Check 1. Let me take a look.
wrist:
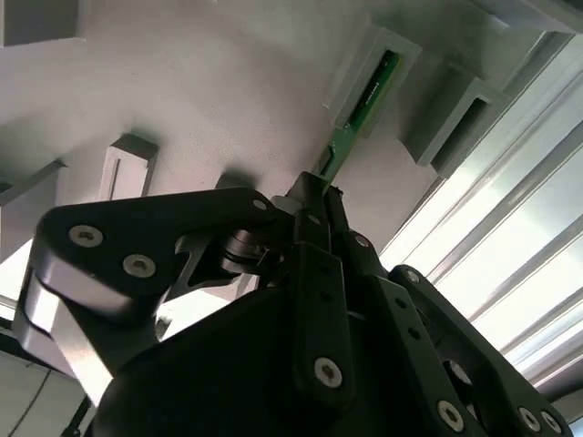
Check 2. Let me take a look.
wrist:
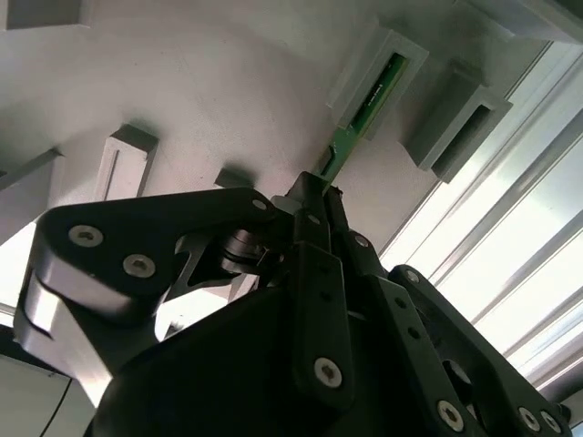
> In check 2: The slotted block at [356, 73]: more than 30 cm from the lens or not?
Nope.
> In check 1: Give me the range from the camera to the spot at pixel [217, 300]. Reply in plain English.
The distance from the camera to the spot at pixel [217, 300] is 21.9 cm.
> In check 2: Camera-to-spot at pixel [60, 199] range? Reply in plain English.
The depth of the spot at pixel [60, 199] is 17.7 cm.
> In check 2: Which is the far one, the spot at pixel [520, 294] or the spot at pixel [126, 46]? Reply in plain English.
Comparing the spot at pixel [520, 294] with the spot at pixel [126, 46], the object at greater depth is the spot at pixel [520, 294].
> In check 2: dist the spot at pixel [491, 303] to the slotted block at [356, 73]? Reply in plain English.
The vector from the spot at pixel [491, 303] to the slotted block at [356, 73] has a length of 15.9 cm.
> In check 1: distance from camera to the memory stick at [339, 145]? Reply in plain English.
From where the picture was taken, the memory stick at [339, 145] is about 14.6 cm away.
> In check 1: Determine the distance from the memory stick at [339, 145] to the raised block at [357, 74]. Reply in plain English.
The vector from the memory stick at [339, 145] to the raised block at [357, 74] has a length of 2.8 cm.
